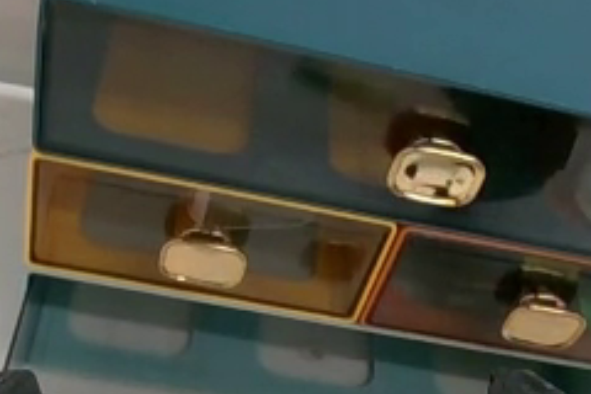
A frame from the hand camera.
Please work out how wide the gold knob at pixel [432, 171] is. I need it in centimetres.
3.7 centimetres
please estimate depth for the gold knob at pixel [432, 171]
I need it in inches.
15.5 inches
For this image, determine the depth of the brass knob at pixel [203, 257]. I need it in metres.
0.433 metres
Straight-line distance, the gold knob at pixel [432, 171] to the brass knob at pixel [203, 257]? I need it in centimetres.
11.0 centimetres
